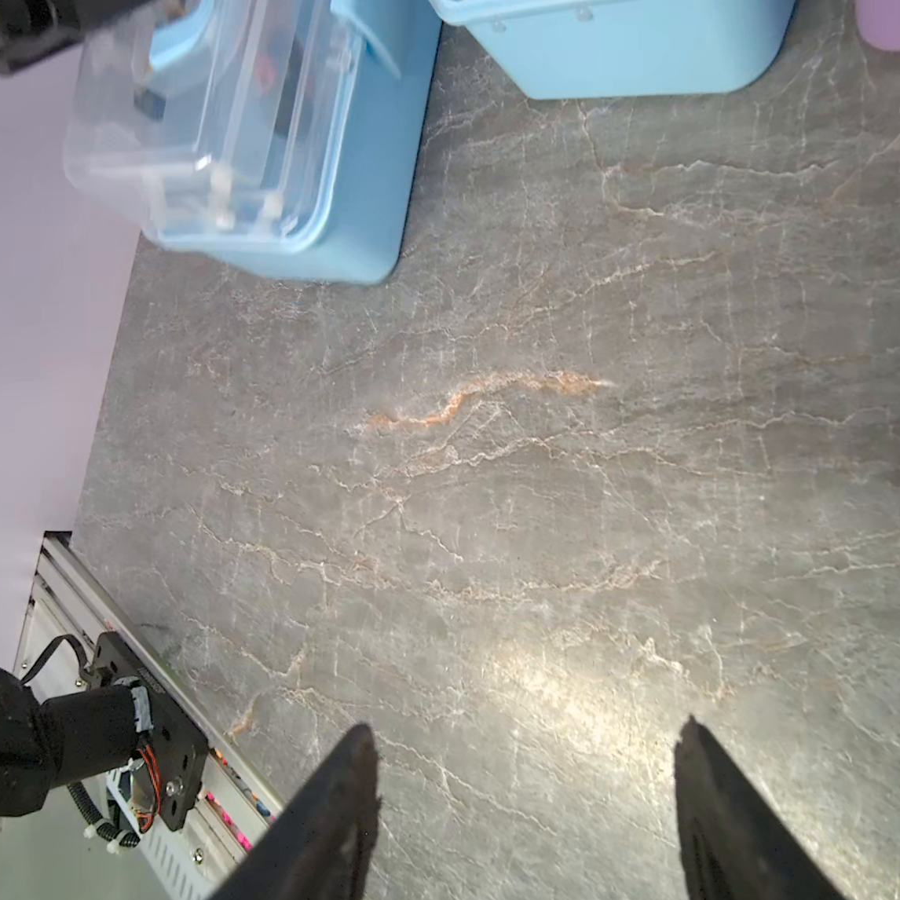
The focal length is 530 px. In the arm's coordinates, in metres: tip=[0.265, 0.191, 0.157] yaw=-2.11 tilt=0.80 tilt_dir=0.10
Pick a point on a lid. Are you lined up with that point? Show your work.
Lid: at (211, 103)
Where the gripper would land if it went straight down: (709, 643)
Error right in the image ≈ -0.226 m
Error up in the image ≈ 0.256 m
Image right, in the arm's axes = (cos(yaw), sin(yaw)) = (cos(-2.11), sin(-2.11)) = (-0.513, -0.858)
Image up, in the arm's axes = (-sin(yaw), cos(yaw)) = (0.858, -0.513)
Move = error right × image right + error up × image up = -0.226 × (-0.513, -0.858) + 0.256 × (0.858, -0.513) = (0.336, 0.063) m
New position = tip + move = (0.265, 0.191) + (0.336, 0.063) = (0.601, 0.254) m
Distance to move = √(0.336² + 0.063²) = 0.342 m
Lined up (within 0.02 m)? 0.342 ≥ 0.02, so no
